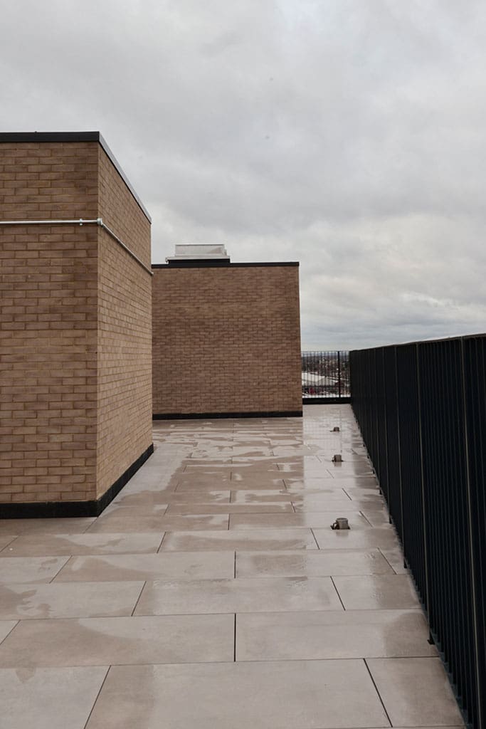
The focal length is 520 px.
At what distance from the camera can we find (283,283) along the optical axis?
19172 millimetres

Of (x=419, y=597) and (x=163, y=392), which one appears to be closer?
(x=419, y=597)

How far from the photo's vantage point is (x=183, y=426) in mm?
16891

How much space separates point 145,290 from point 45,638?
26.2 ft

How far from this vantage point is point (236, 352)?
1920 cm

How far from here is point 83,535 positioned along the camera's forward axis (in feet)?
19.8

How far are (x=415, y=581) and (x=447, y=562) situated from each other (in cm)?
145

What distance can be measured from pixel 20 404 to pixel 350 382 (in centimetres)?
1685

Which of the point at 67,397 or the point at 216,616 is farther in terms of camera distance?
the point at 67,397

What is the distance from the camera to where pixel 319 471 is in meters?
9.26

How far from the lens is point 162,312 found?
19250mm

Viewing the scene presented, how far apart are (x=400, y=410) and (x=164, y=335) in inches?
586

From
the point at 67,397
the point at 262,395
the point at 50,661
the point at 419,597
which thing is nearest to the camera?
the point at 50,661

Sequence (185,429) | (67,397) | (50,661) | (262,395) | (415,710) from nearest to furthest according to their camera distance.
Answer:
(415,710) < (50,661) < (67,397) < (185,429) < (262,395)

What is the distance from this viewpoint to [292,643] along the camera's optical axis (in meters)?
3.54

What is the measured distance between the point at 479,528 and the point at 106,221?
21.3ft

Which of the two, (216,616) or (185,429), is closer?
(216,616)

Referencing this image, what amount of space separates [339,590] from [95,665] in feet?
6.79

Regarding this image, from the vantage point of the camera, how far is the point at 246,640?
11.8 ft

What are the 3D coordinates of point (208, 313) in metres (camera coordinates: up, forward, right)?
(1.90, 19.31, -1.28)

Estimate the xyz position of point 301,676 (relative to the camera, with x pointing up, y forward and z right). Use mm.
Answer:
(-1913, 3168, 358)

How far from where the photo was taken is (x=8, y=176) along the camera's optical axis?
22.6ft

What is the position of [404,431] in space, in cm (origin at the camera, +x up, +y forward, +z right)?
(-64, 495, 155)
